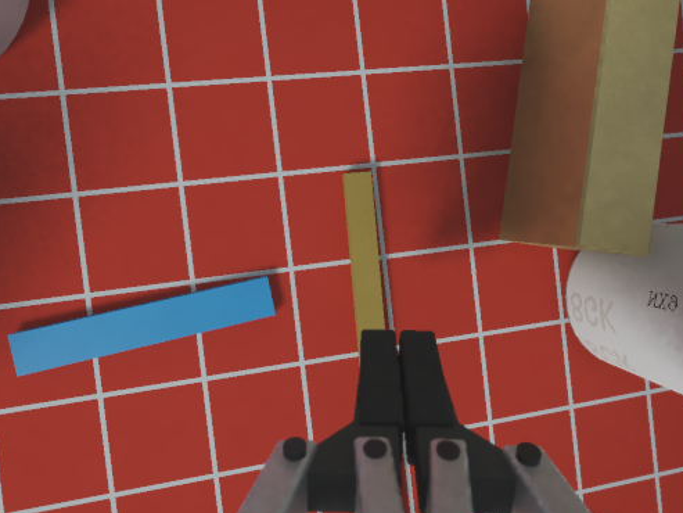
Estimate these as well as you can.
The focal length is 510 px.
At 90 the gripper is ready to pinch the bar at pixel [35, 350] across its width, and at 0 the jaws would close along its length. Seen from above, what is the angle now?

13°

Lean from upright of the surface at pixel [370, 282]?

90°

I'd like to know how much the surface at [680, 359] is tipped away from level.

90°

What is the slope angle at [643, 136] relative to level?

0°

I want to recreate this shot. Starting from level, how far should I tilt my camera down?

81°

